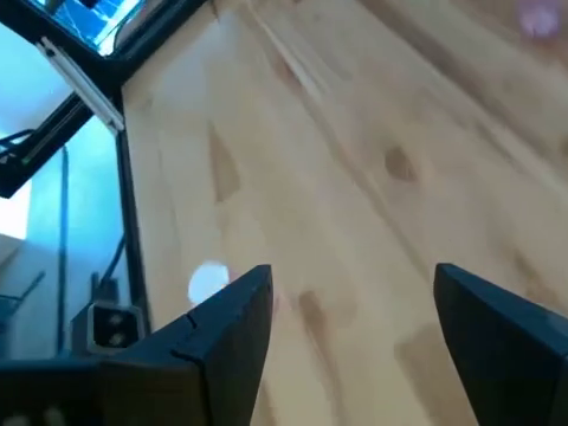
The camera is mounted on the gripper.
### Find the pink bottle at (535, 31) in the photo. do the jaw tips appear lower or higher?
Lower

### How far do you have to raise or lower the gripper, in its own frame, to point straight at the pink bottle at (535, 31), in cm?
Up 8.1 centimeters

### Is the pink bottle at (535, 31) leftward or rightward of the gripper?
Right

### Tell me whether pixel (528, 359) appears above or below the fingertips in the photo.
Below

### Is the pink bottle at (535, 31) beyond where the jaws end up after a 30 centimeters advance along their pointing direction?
No

